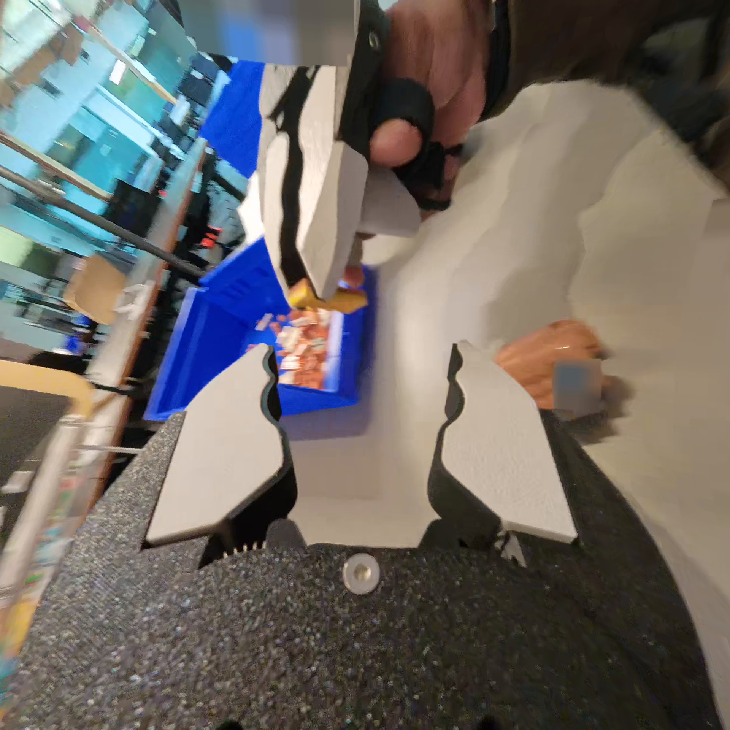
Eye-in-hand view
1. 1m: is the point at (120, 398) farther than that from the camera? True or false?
true
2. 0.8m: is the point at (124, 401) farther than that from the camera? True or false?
true
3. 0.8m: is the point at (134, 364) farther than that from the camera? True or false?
true
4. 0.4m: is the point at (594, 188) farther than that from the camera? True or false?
false
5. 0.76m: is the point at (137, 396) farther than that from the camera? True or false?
true
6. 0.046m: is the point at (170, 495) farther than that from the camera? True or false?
true
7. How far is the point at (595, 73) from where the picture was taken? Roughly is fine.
Relative to the camera, the point at (595, 73) sits at a depth of 0.2m.
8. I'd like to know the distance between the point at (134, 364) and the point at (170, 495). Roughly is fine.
The actual distance between the point at (134, 364) and the point at (170, 495) is close to 1.9m.
